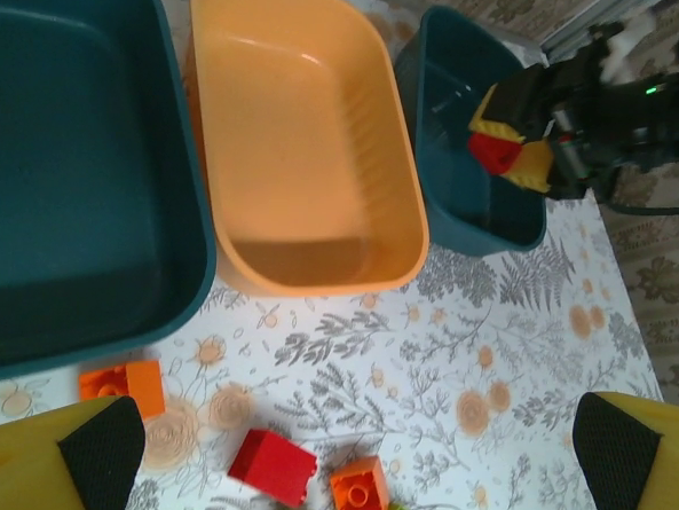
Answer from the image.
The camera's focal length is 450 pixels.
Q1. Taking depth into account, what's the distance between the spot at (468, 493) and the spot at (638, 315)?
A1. 45.2cm

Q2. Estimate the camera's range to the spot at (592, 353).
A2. 51.7cm

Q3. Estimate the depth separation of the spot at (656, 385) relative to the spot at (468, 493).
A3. 20.1cm

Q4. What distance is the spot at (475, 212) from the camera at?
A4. 47.2cm

